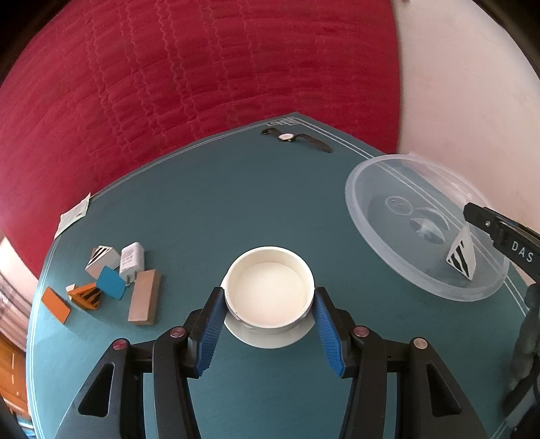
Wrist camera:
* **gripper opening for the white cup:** 5.0 cm.
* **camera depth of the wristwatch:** 39.2 cm.
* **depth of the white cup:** 12.1 cm.
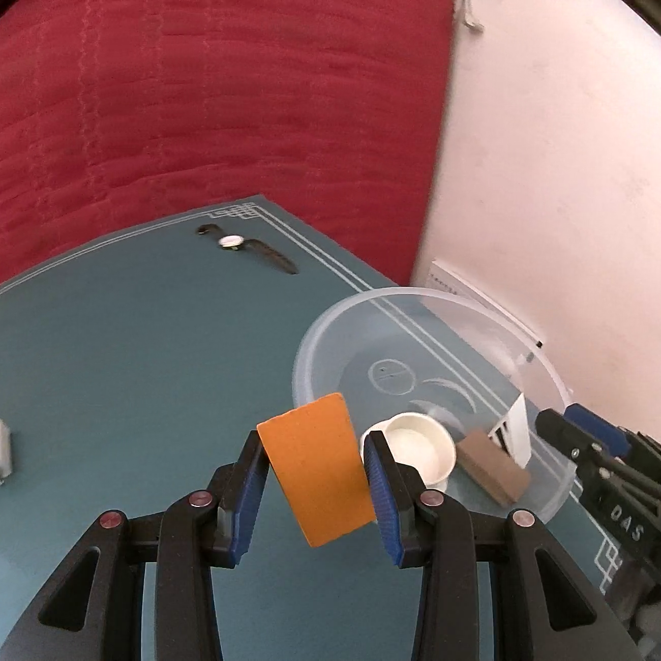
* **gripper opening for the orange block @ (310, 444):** 2.9 cm.
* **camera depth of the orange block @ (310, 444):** 10.1 cm.
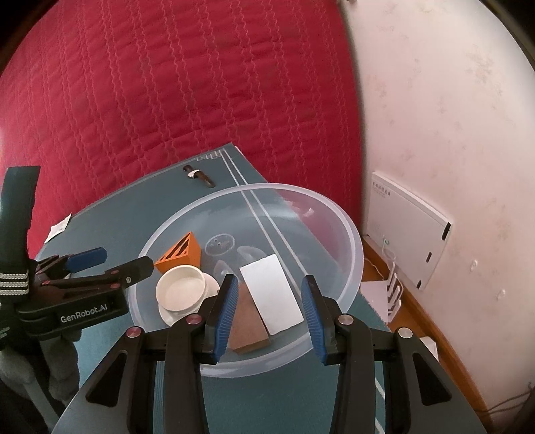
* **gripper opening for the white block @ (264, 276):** 2.9 cm.
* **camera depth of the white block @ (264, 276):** 15.1 cm.
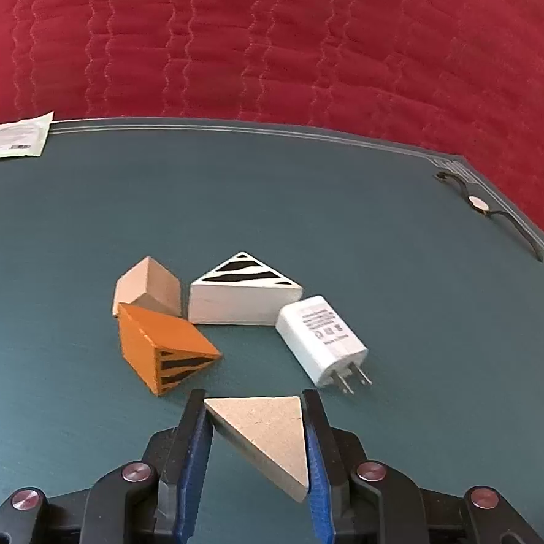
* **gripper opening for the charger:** 3.2 cm.
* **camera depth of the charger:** 18.2 cm.
